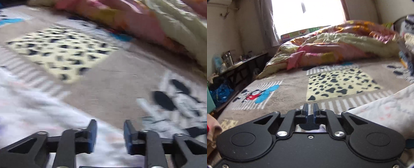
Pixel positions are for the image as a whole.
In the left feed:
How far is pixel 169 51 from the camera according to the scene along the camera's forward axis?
593mm

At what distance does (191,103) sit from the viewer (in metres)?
0.361

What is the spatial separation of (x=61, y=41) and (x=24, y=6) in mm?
665

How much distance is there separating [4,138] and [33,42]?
1.176 feet

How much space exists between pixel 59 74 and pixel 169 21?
1.508ft

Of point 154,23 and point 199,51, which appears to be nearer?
point 199,51

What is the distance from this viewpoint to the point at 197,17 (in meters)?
0.529

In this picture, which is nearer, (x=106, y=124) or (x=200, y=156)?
(x=200, y=156)

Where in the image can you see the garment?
(3, 103)

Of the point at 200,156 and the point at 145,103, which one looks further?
the point at 145,103

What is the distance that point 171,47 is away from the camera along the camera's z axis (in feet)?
1.891

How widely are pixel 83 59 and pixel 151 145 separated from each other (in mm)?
375

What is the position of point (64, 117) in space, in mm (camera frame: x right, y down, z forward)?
(-60, 52, 239)

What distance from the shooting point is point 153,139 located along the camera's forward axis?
3.32 inches

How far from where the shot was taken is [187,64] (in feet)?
1.769

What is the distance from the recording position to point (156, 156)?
0.216 feet

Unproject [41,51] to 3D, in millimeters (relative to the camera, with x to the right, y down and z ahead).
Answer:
(-177, -92, 429)

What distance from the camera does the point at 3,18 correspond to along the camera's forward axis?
65.4 centimetres
